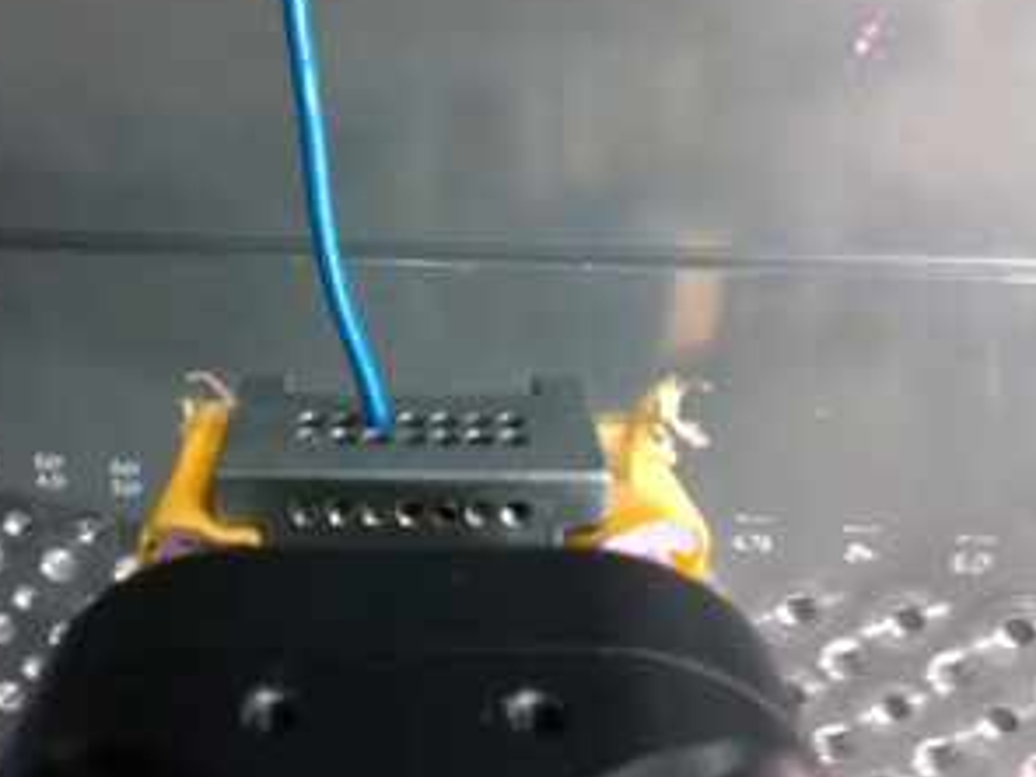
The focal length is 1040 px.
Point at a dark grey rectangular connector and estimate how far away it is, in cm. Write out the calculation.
Position in the image: (484, 467)
Opposite edges: (222, 462), (600, 462)
Span in pixels = 600 − 222 = 378 px
Real span ≈ 4.3 cm
Depth = focal length × real span ÷ span in pixels = 1040 × 4.3 ÷ 378 = 11.8 cm
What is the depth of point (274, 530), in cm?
12.1
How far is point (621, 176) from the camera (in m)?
0.197
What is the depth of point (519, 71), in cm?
19.7
